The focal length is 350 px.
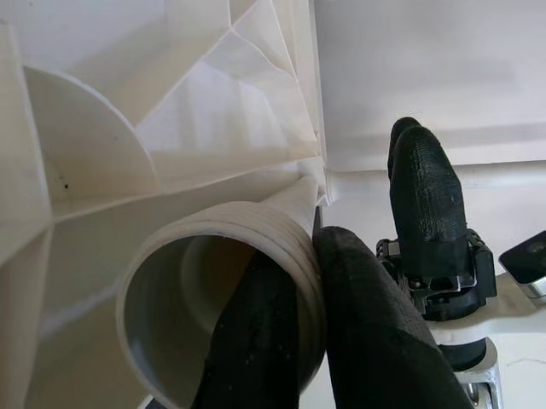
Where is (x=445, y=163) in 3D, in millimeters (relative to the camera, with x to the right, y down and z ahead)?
(82, -21, 171)

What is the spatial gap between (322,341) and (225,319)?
21 mm

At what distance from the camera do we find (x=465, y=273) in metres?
0.18

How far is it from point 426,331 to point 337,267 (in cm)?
2.0

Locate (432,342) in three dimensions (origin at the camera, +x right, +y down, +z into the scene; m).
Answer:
(0.027, 0.024, 0.062)

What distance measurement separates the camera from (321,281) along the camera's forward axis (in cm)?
7.3

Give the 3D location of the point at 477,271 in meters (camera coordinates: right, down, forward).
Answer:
(0.103, 0.034, 0.179)

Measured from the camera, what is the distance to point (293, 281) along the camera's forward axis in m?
0.07

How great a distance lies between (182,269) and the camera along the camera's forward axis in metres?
0.10

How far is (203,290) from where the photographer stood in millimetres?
106

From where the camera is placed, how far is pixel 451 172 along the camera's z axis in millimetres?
170

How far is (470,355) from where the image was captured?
0.20 metres

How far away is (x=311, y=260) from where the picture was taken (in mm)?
77

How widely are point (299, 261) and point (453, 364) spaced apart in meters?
0.18

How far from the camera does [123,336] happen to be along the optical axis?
7.2cm

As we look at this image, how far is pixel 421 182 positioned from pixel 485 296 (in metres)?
0.07
